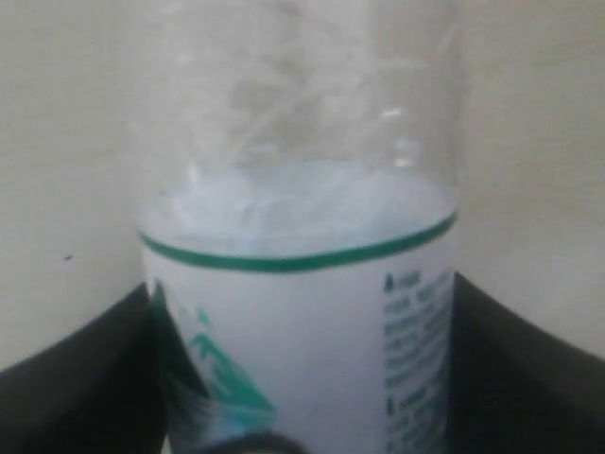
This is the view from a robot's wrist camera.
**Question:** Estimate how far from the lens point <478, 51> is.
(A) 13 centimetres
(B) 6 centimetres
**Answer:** A

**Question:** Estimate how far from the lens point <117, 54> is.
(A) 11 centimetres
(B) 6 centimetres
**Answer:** A

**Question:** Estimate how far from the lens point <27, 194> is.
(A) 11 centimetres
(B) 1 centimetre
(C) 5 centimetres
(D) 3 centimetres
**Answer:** A

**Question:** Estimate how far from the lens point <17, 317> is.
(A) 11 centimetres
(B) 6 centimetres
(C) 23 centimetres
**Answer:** A

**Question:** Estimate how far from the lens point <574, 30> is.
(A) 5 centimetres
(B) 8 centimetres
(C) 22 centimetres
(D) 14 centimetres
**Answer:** D

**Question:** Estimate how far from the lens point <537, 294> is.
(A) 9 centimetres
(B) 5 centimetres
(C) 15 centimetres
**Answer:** C

